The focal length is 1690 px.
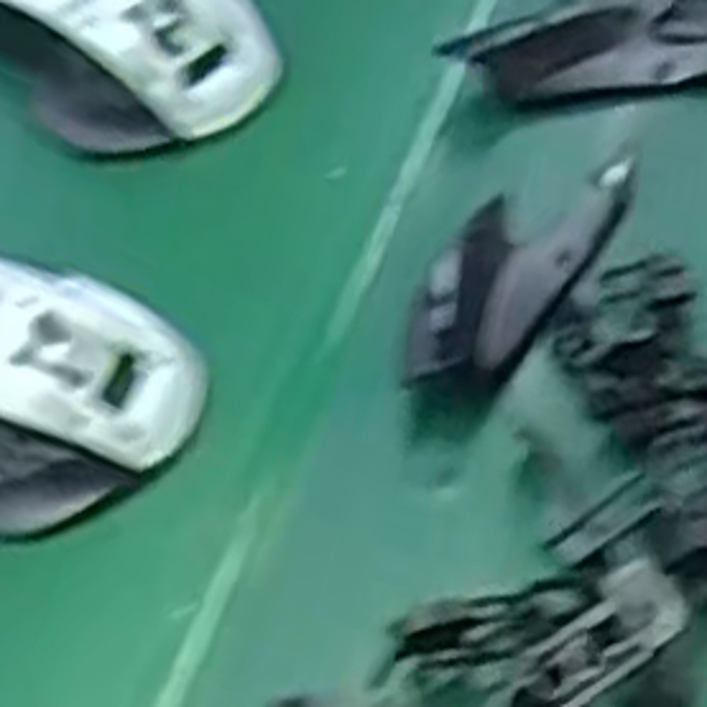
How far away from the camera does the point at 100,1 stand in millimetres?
508

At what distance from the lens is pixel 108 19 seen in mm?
503

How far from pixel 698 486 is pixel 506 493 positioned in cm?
4.7

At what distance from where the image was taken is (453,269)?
438 millimetres

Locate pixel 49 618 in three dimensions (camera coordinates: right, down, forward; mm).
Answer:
(-74, 65, 416)

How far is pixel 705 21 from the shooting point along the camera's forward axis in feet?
1.608

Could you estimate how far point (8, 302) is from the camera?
0.438 metres

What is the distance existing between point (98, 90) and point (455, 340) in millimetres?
152

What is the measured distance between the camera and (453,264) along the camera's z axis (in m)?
0.439

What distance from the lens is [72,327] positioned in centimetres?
44.1

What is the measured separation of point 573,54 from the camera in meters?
0.495

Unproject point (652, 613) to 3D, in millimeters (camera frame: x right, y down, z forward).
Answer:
(64, 56, 361)

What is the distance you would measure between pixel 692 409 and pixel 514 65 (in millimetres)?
131

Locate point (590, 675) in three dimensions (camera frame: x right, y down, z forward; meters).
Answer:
(0.051, 0.069, 0.362)

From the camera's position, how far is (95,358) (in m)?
0.440
